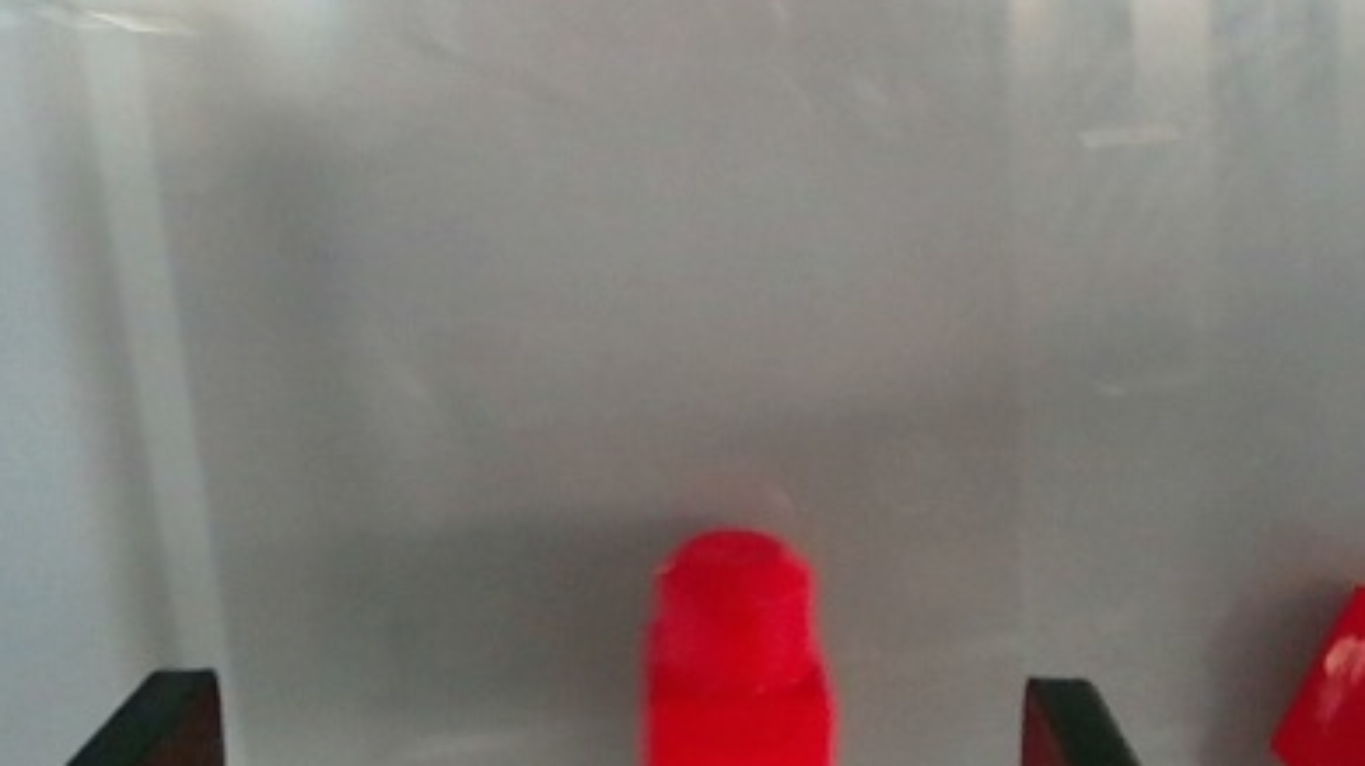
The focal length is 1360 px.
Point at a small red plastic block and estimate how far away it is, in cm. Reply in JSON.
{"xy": [736, 718], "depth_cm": 22.1}
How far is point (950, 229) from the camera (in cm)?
24.0
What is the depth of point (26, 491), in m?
0.247
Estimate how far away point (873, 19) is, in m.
0.233
